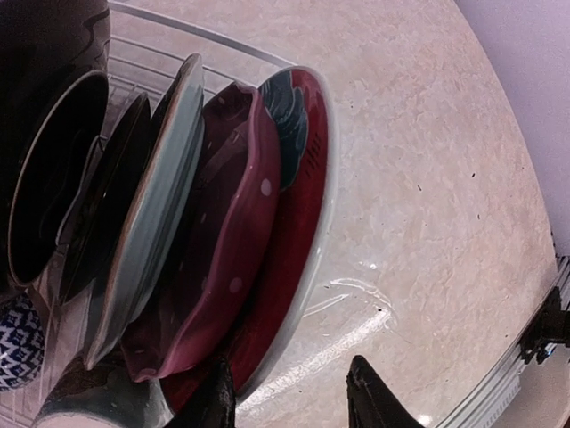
Determine the additional camera distance of the surface at (416, 81) over the surface at (329, 111). Use centimeters. Answer: About 29.7cm.
how far away is the surface at (86, 313) from the camera in this shot
Use centimeters. Answer: About 24.5cm.
Which is nearest the camera out of the surface at (532, 399) and the surface at (349, 208)? Answer: The surface at (349, 208).
Is the surface at (557, 188) or the surface at (53, 333) the nearer one? Answer: The surface at (53, 333).
